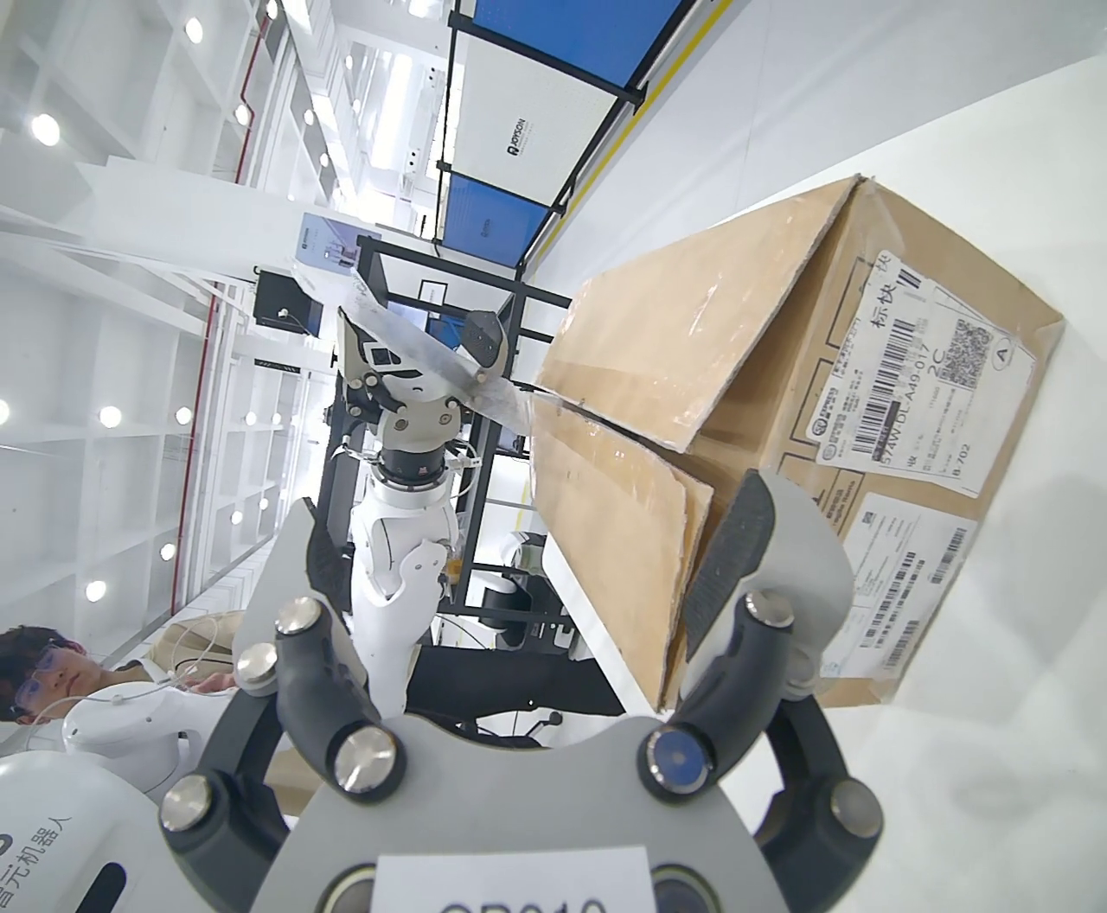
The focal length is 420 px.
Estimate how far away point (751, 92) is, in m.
1.463
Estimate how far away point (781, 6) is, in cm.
138.6
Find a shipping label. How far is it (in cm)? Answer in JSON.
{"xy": [924, 355], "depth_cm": 16.7}
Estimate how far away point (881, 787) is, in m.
0.222
